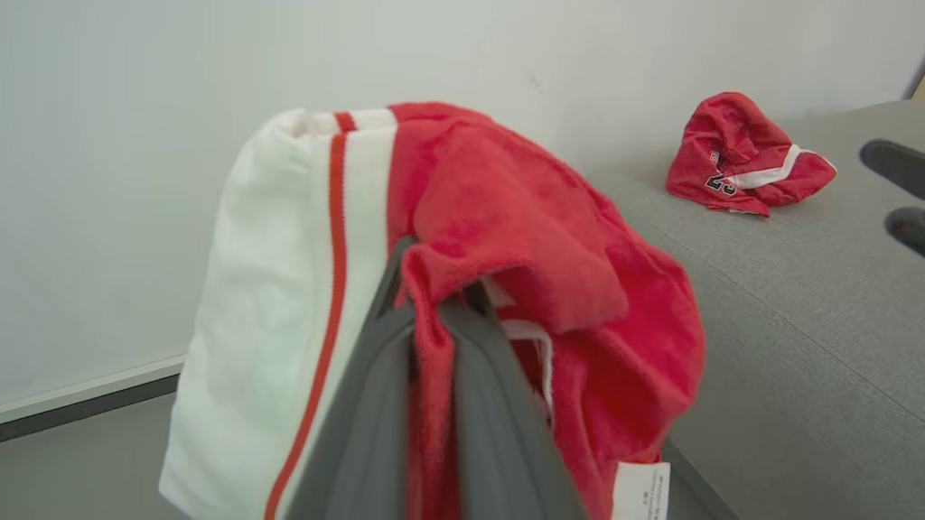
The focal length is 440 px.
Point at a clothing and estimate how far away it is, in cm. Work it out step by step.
Position in the image: (742, 171)
Endpoints: (686, 126), (784, 205)
Size in pixels = √((784 − 686)² + (205 − 126)²) = 126 px
True size ≈ 14.4 cm
Distance = focal length × true size / size in pixels = 440 × 14.4 / 126 = 50.3 cm
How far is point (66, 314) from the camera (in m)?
0.57
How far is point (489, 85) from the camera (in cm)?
65.4
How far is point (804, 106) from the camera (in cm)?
105.1
